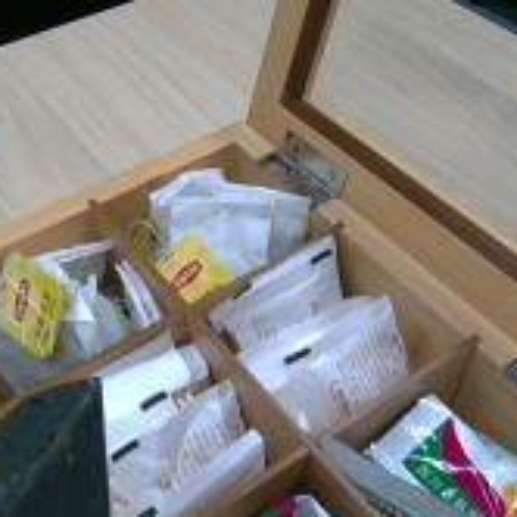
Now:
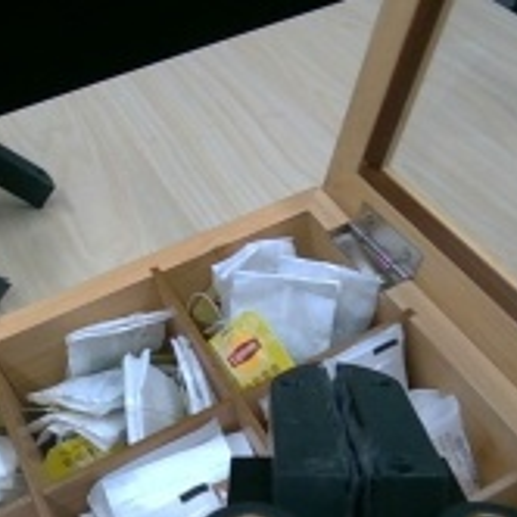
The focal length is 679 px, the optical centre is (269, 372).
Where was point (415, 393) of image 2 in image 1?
[350, 301]
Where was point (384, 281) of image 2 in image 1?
[313, 201]
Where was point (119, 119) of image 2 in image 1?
[28, 81]
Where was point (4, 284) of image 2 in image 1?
out of view
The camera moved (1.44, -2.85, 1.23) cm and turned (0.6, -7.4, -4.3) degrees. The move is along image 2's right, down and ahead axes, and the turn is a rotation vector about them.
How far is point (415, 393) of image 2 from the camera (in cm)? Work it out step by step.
In image 1: (350, 301)
Lens distortion: small
With the camera's turn undone = (350, 301) rotated by (-0.6, 7.4, 4.3) degrees = (446, 316)
Disparity in y = 316 - 393 = -77 px
Pixels from centre = 316 - 372 = -56 px
Depth = (focal length × move down - pixels from centre × move ahead) / disparity = (679 × (-2.85) - (-56) × 1.23) / (-77) = (-1935.15 - (-68.88)) / (-77) = -1866.27 / (-77) = 24.2 cm
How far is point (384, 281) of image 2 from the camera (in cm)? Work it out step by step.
In image 1: (313, 201)
Lens distortion: small
With the camera's turn undone = (313, 201) rotated by (-0.6, 7.4, 4.3) degrees = (415, 213)
Disparity in y = 213 - 281 = -68 px
Pixels from centre = 213 - 372 = -159 px
Depth = (focal length × move down - pixels from centre × move ahead) / disparity = (679 × (-2.85) - (-159) × 1.23) / (-68) = (-1935.15 - (-195.57)) / (-68) = -1739.58 / (-68) = 25.6 cm
